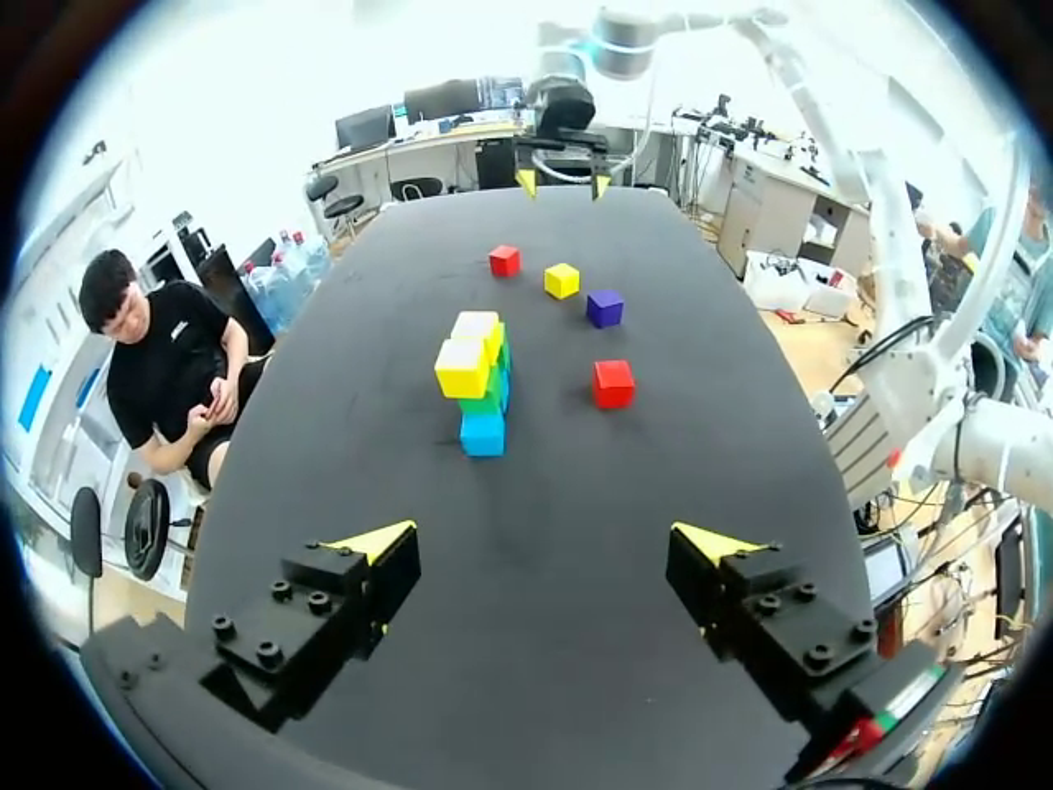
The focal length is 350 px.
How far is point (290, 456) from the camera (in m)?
0.286
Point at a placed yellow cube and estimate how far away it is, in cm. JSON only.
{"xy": [481, 325], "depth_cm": 25.1}
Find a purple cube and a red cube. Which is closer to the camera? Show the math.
Purple cube: pixel (604, 303), depth ≈ 35.9 cm
Red cube: pixel (612, 374), depth ≈ 29.8 cm
Comparison: 29.8 < 35.9
Closer: red cube
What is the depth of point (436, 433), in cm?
30.2
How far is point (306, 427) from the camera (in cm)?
30.9
